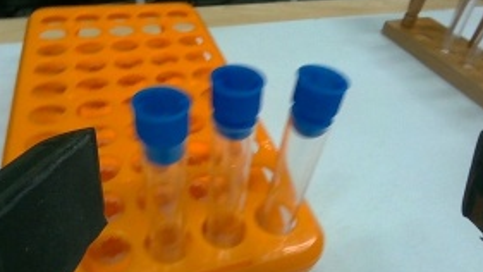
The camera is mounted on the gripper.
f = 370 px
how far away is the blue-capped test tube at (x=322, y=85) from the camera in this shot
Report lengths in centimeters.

About 11.7 centimeters.

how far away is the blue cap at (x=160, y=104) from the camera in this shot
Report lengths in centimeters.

About 10.4 centimeters.

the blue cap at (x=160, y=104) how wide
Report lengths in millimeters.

About 14 millimeters.

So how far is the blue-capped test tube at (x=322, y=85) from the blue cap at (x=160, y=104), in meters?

About 0.050 meters.

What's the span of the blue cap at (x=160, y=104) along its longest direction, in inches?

About 0.9 inches.

